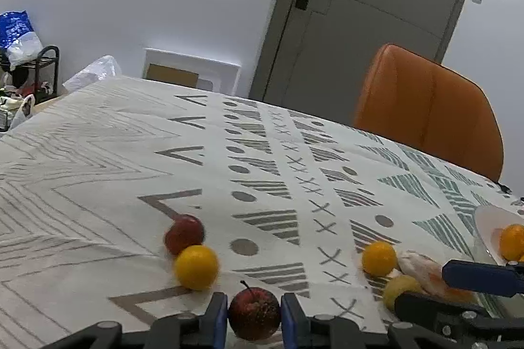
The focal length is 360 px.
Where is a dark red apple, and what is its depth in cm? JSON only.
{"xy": [254, 312], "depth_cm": 13.5}
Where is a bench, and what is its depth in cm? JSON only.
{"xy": [20, 204], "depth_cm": 19.5}
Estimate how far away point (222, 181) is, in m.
0.277
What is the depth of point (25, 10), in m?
1.295
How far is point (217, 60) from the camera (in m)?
1.541
